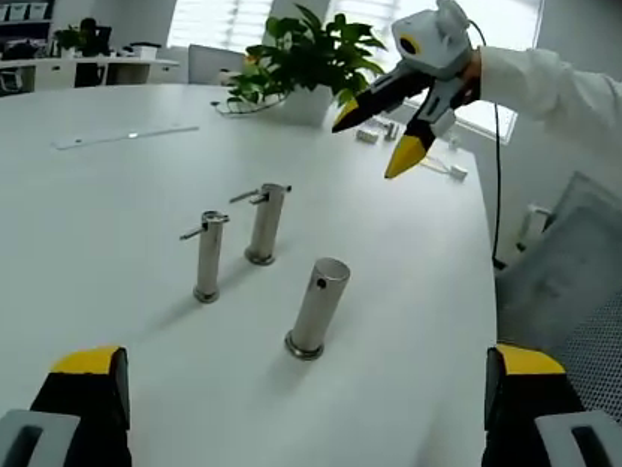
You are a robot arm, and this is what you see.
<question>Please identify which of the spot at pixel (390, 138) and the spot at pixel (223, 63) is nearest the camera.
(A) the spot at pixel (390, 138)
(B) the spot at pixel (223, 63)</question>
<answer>(A)</answer>
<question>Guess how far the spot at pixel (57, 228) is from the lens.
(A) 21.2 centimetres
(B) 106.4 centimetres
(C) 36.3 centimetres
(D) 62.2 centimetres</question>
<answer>(A)</answer>
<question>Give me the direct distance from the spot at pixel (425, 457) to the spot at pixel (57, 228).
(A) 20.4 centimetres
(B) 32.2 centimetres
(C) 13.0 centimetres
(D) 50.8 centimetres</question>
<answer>(B)</answer>
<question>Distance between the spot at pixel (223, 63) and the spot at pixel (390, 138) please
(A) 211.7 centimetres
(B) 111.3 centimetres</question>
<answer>(B)</answer>
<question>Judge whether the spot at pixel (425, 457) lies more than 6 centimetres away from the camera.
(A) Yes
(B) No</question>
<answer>(A)</answer>
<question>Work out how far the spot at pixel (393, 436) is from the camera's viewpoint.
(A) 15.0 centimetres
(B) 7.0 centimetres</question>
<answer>(A)</answer>
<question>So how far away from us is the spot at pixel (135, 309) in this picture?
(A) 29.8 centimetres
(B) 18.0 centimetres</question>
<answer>(B)</answer>
